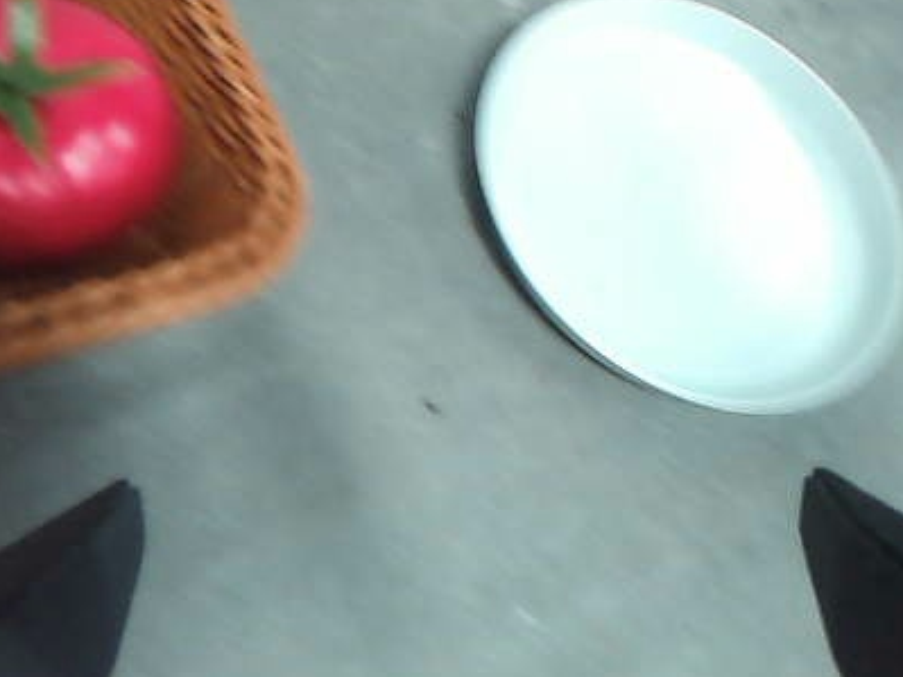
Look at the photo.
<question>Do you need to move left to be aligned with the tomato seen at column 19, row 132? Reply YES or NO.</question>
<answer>YES</answer>
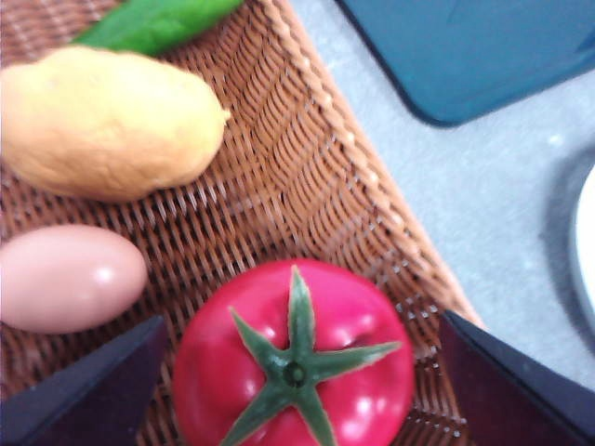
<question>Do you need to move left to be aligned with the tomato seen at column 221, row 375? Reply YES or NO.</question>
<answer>YES</answer>
